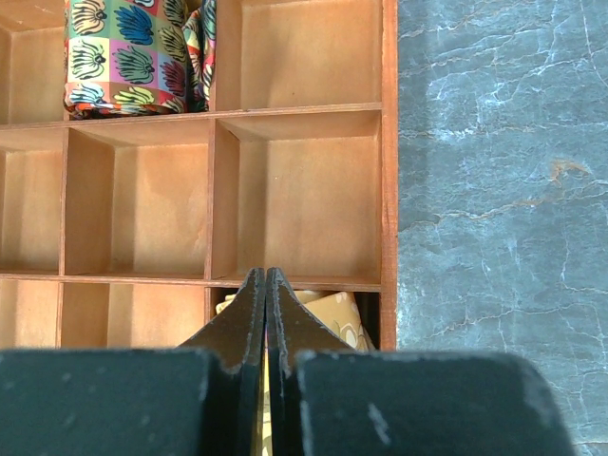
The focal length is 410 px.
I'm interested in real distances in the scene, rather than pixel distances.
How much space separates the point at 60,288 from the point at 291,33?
0.643 ft

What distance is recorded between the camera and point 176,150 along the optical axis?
0.25 metres

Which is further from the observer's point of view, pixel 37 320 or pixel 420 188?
pixel 37 320

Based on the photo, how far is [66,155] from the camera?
20.8 centimetres

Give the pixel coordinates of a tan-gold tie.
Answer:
(331, 312)

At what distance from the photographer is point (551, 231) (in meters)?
0.23

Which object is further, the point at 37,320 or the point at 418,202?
the point at 37,320

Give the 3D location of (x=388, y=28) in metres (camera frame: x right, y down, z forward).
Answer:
(0.038, -0.092, 0.192)

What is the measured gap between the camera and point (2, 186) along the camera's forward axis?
0.859 ft

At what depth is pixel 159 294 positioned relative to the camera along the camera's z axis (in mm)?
250

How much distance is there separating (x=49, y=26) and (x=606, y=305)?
37.6 cm

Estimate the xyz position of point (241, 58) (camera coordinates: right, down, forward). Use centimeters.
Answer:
(-3.9, -10.4, 24.9)

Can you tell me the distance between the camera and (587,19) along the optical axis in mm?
230

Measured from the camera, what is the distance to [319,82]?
0.24 meters

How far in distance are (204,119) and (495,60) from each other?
16.2cm

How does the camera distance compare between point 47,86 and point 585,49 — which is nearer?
point 585,49

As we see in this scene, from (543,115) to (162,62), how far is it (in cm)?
20.1

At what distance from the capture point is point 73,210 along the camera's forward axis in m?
0.21

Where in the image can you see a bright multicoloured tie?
(131, 57)
